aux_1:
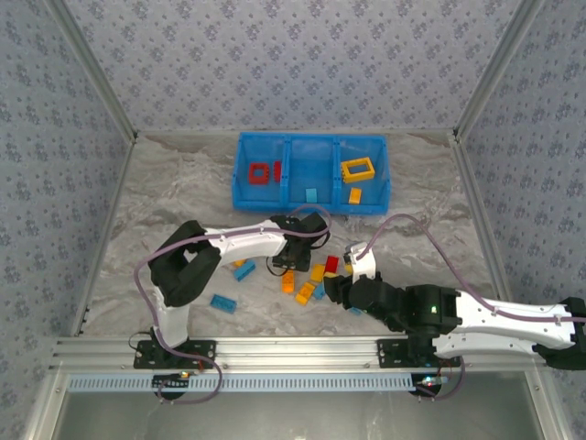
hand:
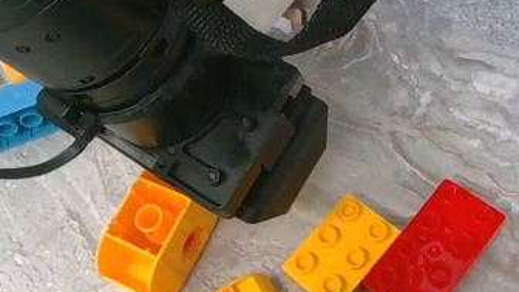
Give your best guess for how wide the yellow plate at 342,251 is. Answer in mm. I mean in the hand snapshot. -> 30 millimeters
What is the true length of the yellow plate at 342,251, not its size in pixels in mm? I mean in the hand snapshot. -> 47 millimeters
